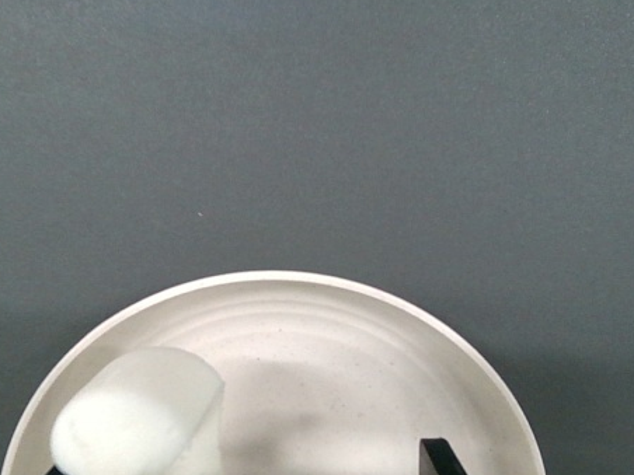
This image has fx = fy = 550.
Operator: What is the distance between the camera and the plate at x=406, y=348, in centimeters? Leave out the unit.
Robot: 20.7
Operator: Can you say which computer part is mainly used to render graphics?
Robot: The GPU (graphics card)
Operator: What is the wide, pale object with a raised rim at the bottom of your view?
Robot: A plate or shallow dish
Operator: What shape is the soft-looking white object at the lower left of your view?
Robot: Roughly cylindrical
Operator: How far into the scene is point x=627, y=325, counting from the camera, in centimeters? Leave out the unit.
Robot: 21.5
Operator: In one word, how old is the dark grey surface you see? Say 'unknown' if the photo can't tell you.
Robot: Unknown
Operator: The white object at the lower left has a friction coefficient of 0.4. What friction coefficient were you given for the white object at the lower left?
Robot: 0.4
